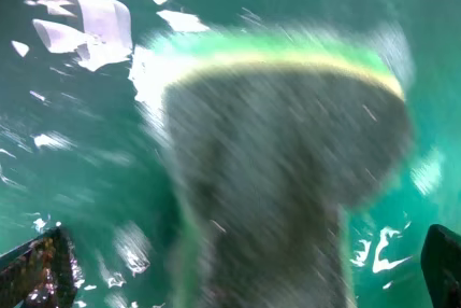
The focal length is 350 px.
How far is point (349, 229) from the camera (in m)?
0.11
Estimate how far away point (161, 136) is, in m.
0.09
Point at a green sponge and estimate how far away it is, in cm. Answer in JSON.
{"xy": [282, 120], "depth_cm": 9.3}
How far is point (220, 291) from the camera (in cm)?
10.7
